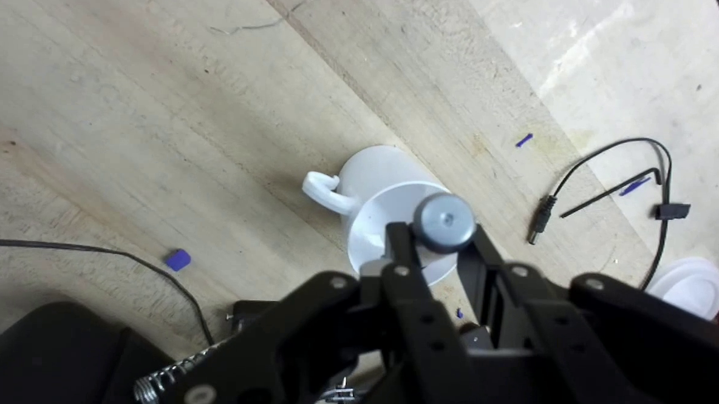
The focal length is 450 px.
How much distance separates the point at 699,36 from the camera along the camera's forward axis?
329 millimetres

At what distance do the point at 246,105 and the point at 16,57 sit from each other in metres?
0.129

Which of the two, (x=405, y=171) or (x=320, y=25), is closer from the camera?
(x=405, y=171)

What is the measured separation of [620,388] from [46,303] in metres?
0.362

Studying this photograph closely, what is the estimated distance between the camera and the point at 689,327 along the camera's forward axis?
10.3 cm

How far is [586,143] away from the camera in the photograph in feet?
1.137

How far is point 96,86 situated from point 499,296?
26.1 centimetres

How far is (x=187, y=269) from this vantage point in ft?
1.068

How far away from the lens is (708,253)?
418 millimetres

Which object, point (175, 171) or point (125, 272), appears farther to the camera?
point (125, 272)

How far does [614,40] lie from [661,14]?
0.037 m

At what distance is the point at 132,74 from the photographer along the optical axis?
0.880 feet

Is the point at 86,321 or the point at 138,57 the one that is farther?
the point at 86,321

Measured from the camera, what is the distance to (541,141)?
0.339 meters

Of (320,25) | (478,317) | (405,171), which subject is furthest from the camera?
(320,25)

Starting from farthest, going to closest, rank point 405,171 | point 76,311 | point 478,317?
point 76,311 > point 405,171 > point 478,317

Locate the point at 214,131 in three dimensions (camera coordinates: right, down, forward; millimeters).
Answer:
(-95, -46, 291)

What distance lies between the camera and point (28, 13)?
0.810ft

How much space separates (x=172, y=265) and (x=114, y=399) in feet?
0.297

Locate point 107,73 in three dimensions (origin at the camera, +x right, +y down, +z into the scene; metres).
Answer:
(-0.150, -0.077, 0.266)

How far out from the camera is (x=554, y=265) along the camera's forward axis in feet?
1.279

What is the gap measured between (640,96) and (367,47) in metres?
0.214

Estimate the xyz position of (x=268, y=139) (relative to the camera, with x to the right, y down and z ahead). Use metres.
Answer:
(-0.061, -0.042, 0.299)
